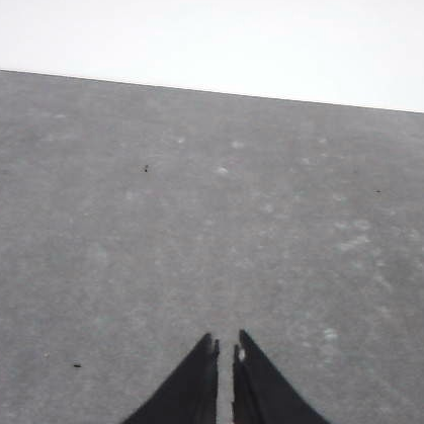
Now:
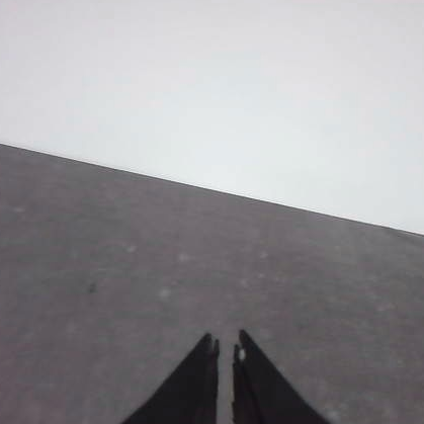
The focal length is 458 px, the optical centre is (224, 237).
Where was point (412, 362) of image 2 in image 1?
out of view
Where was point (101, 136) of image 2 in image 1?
[134, 49]
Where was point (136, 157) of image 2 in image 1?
[172, 69]
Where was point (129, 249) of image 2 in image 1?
[178, 140]
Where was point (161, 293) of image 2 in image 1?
[219, 171]
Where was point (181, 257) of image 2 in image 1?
[234, 144]
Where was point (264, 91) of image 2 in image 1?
out of view
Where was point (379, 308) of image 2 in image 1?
out of view
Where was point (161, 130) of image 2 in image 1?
[195, 32]
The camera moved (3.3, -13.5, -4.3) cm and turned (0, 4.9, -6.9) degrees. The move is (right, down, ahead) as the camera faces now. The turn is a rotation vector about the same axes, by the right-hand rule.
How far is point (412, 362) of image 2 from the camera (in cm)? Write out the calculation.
Same point in image 1: out of view, so can't triangulate
Depth by eye ≈ 53.1 cm
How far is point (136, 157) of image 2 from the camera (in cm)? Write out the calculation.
Same point in image 1: (172, 69)
Lens distortion: small
With the camera's turn undone = (172, 69) rotated by (0, -4.9, 6.9) degrees = (153, 60)
Shift in y = 60 - 157 = -97 px
Pixels from centre = 60 - 237 = -177 px
Depth = (focal length × move down - pixels from centre × move ahead) / shift = (458 × (-13.5) - (-177) × (-4.3)) / (-97) = (-6183 - 761.1) / (-97) = -6944.1 / (-97) = 71.6 cm
